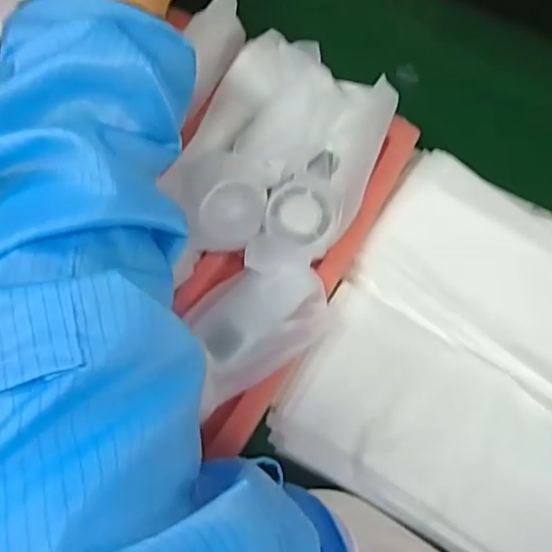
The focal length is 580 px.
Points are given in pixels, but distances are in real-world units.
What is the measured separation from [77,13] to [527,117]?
0.87 metres

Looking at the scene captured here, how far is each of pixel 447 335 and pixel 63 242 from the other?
316mm

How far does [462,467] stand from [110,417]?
1.040ft

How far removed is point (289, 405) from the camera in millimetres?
472

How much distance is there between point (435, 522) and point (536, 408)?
0.369 ft

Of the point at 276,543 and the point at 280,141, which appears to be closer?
the point at 276,543

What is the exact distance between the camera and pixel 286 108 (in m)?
0.44

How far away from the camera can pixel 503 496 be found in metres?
0.44

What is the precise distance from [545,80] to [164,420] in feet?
3.04

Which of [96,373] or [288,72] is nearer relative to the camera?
[96,373]

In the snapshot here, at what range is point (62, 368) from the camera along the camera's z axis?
0.22m

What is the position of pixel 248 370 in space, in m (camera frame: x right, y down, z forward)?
(-0.018, 0.065, 0.447)

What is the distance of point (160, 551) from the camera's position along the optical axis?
193 mm

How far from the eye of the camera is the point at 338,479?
45.9cm

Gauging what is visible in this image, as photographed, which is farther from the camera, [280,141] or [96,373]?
[280,141]

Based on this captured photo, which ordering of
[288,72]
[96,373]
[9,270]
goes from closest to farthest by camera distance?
[96,373] < [9,270] < [288,72]

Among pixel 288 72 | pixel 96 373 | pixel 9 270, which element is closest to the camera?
pixel 96 373

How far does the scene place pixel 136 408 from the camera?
0.23 metres

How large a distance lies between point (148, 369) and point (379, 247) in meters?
0.28

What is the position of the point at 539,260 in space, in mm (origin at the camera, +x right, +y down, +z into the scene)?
(225, -15, 480)

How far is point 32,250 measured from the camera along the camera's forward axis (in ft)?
0.85

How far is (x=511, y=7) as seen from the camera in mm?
891

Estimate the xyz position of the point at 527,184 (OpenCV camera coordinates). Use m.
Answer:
(0.472, -0.174, 1.033)
